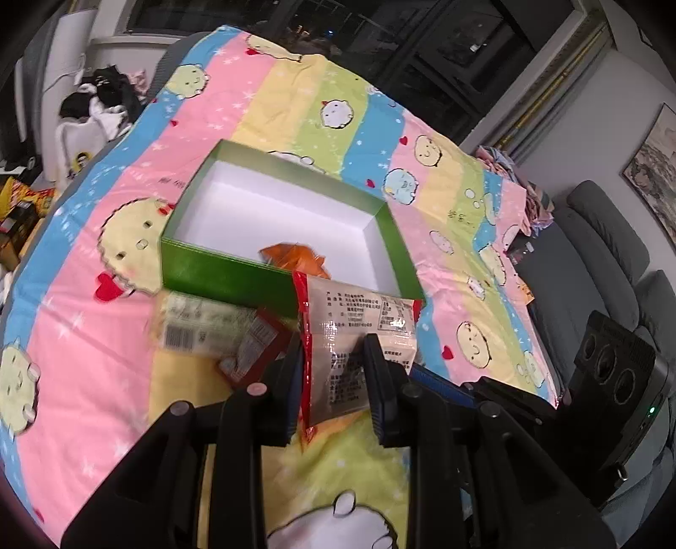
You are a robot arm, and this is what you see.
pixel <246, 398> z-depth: 0.07m
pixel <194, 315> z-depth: 0.20m
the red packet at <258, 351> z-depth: 0.19m
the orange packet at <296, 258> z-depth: 0.24m
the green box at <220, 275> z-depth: 0.20m
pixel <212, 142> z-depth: 0.38m
